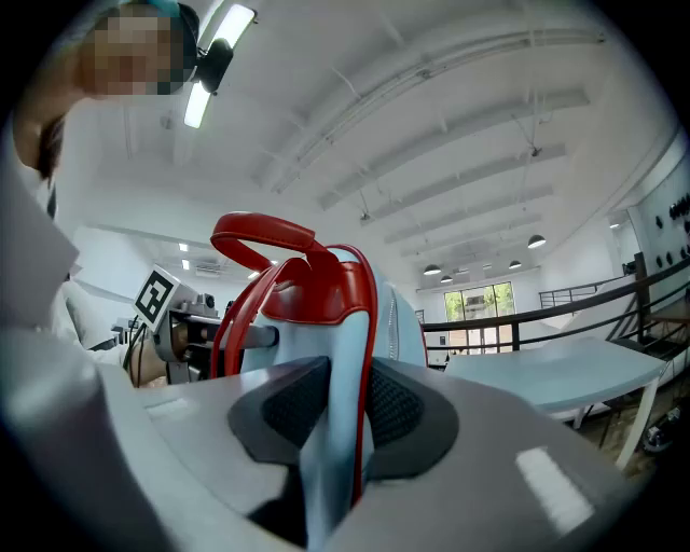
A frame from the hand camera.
- measured depth of the point at x=408, y=225: 2496mm
- measured depth of the point at x=292, y=139: 916mm
- measured depth of the point at x=432, y=215: 2210mm
- measured depth of the point at x=298, y=146: 933mm
- measured depth of the point at x=321, y=231: 2214mm
- measured depth of the point at x=418, y=154: 1093mm
- the point at x=413, y=139 depth (from camera): 1048mm
- est. distance the point at x=321, y=231 to the point at x=413, y=139: 1549mm
